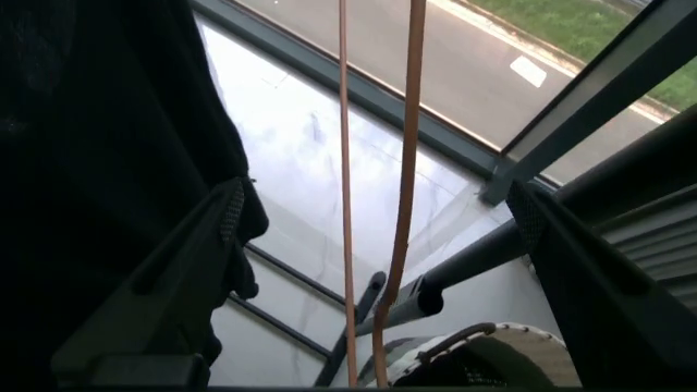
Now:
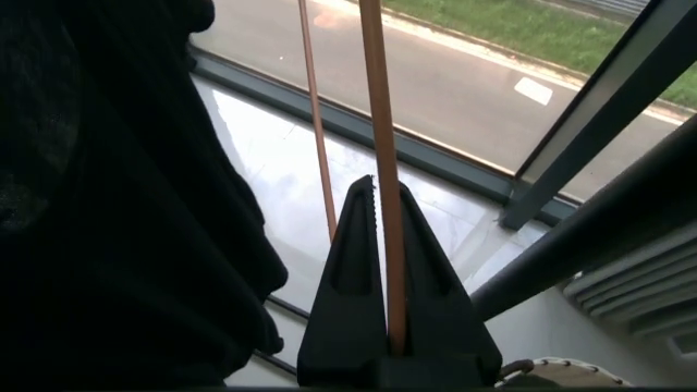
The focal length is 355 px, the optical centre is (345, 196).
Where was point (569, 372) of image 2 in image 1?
[526, 338]
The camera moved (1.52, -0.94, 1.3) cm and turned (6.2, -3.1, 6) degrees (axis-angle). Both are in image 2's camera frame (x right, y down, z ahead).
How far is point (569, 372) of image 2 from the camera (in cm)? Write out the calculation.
In image 1: (526, 338)
Lens distortion: small
With the camera's turn undone = (526, 338) rotated by (-6.2, 3.1, -6) degrees = (578, 367)
Shift in x = 578 - 569 = 9 px, too small to triangulate
Depth by eye ≈ 65.6 cm
